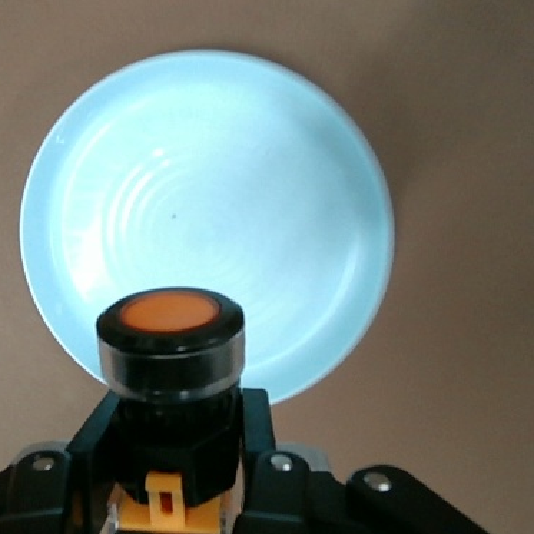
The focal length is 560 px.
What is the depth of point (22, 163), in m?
0.287
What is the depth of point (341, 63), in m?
0.270
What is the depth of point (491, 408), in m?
0.303
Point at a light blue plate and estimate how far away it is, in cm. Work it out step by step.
Position in the image: (202, 169)
Edges: (23, 196), (393, 245)
Size in pixels = sqrt((393 - 23)^2 + (245 - 196)^2) = 373 px
Physical size: about 18.4 cm
Distance from the camera = focal length * physical size / size in pixels = 560 * 18.4 / 373 = 27.6 cm
